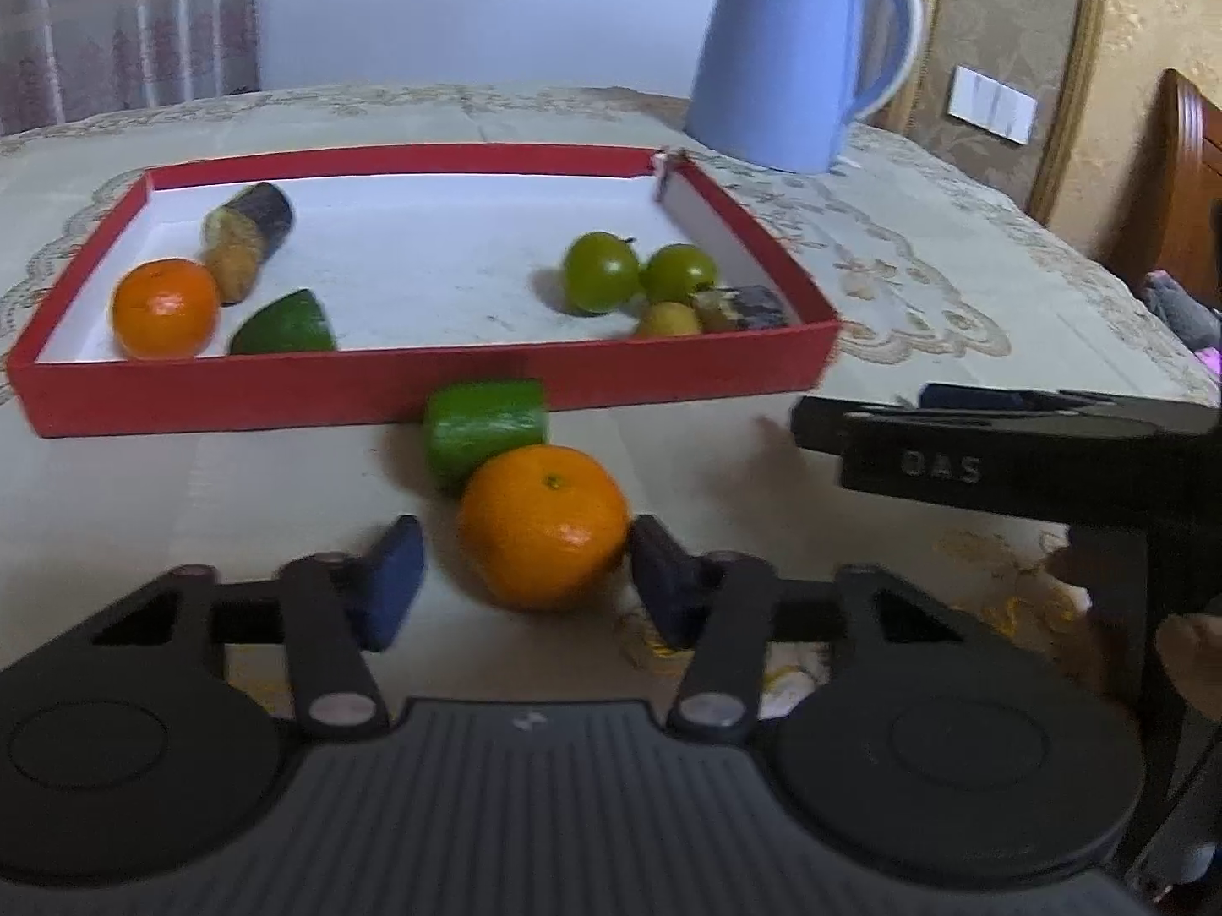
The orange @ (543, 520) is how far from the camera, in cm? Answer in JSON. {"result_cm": 13.8}
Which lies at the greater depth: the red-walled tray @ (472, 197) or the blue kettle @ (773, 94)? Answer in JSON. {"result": "blue kettle"}
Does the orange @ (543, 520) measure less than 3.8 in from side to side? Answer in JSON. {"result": true}
